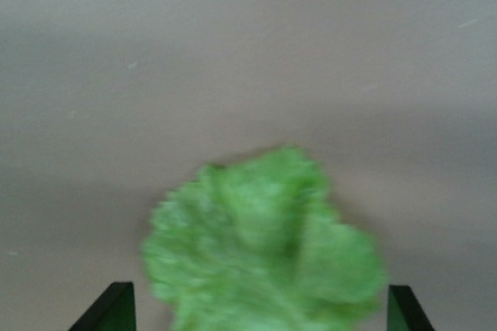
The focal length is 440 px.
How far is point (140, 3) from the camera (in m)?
0.202
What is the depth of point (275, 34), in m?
0.205
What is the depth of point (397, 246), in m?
0.229
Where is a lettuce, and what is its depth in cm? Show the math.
Position in the image: (269, 283)
Endpoints: (173, 321), (374, 245)
Size in pixels = sqrt((374 - 173)^2 + (321 - 245)^2) = 215 px
True size: about 11.2 cm
Distance from the camera = focal length * true size / size in pixels = 440 * 11.2 / 215 = 22.9 cm
